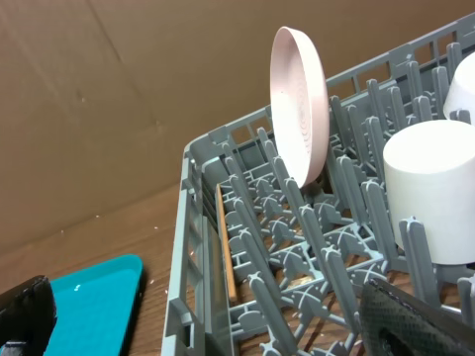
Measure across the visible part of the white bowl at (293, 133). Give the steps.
Real size ≈ 15.3 cm
Edge pixels: (294, 30), (305, 184)
Size in pixels = √((305 - 294)² + (184 - 30)²) = 154 px
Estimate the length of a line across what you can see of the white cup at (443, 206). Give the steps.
Real size ≈ 10.2 cm
Edge pixels: (433, 120), (451, 264)
Size in pixels = √((451 - 433)² + (264 - 120)²) = 145 px
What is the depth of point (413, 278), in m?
0.215
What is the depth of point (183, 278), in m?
0.238
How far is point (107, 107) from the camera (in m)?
0.591
